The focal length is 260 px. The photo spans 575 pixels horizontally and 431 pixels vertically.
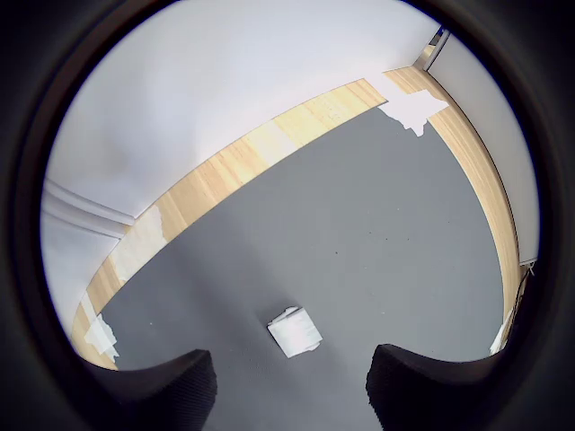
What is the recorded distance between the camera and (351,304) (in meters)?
0.149

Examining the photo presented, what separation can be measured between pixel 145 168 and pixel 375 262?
152mm

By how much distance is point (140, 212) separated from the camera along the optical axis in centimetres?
14.8

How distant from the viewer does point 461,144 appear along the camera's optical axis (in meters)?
0.184

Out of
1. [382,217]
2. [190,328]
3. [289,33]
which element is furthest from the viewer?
[382,217]

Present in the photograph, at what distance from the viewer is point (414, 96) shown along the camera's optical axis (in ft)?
0.623

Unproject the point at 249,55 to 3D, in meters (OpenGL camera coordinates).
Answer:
(-0.020, 0.080, -0.091)

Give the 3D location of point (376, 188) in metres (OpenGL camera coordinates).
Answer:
(0.059, 0.024, -0.165)

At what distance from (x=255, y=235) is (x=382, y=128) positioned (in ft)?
0.416

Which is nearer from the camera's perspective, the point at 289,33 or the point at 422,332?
the point at 289,33

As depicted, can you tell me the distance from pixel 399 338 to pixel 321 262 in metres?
0.085

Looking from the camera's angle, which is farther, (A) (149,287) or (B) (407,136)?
(B) (407,136)

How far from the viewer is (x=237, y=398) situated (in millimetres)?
130

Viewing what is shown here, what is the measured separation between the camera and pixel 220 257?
15.1cm

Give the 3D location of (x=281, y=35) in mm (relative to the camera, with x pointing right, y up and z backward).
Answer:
(-4, 93, -86)

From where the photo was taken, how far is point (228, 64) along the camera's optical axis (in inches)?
3.51

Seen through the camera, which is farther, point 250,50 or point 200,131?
point 200,131

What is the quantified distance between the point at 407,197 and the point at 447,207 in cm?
4.6

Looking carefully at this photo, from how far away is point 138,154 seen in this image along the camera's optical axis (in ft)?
0.328

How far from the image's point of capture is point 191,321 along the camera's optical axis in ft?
0.462

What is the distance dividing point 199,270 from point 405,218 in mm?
142

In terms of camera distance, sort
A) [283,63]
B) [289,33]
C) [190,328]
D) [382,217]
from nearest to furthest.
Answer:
[289,33]
[283,63]
[190,328]
[382,217]

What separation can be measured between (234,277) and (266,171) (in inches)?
2.74
